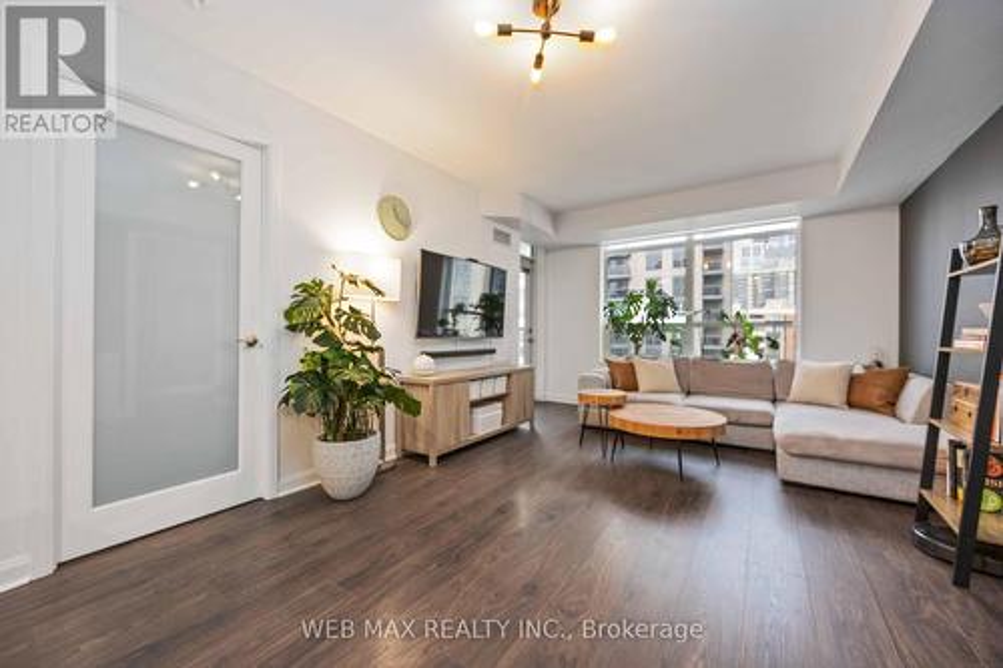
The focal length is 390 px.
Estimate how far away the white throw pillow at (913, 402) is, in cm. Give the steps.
Edge pixels: (918, 374), (909, 423)
Actual size ≈ 36.2 cm
Apparent size = √((918 − 909)² + (423 − 374)²) = 50 px
Distance from the camera = focal length × actual size / apparent size = 390 × 36.2 / 50 = 282.4 cm
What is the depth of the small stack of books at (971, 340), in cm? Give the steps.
Edge pixels: (955, 339), (987, 339)
Actual size ≈ 15.3 cm
Apparent size = 987 − 955 = 32 px
Distance from the camera = focal length × actual size / apparent size = 390 × 15.3 / 32 = 186.5 cm
